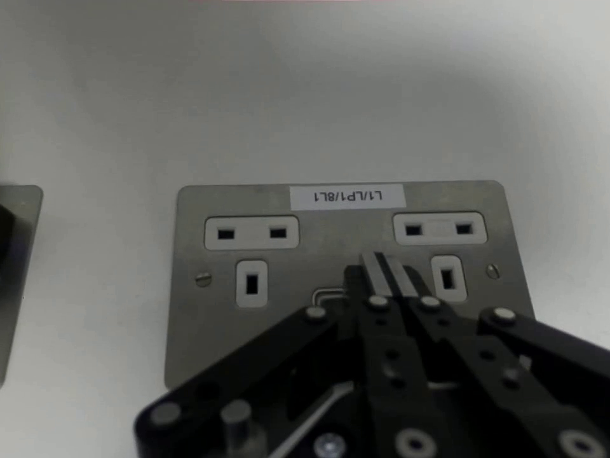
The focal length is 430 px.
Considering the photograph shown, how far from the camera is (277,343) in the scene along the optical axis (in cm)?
10.6

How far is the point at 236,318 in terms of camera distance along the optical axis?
0.566 ft

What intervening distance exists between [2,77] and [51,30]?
0.115 feet

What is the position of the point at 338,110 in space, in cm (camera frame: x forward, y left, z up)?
(21.2, -1.6, 5.8)

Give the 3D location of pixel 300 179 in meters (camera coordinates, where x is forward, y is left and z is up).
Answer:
(0.197, 0.002, 0.022)

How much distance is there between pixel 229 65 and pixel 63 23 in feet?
0.301

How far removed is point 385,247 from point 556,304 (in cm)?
7.3

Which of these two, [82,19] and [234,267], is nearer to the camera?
[234,267]

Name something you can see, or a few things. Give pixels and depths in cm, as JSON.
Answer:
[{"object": "socket", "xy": [325, 261], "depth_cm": 18.3}]

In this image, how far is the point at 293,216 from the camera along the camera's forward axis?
0.623ft

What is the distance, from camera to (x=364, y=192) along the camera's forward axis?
196 mm

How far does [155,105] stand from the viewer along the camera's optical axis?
0.684 feet

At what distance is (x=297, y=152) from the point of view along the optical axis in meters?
0.202

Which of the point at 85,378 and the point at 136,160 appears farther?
the point at 136,160

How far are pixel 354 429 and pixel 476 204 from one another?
140mm

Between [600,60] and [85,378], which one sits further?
[600,60]

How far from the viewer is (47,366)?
0.535ft

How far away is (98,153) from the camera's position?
0.198 m
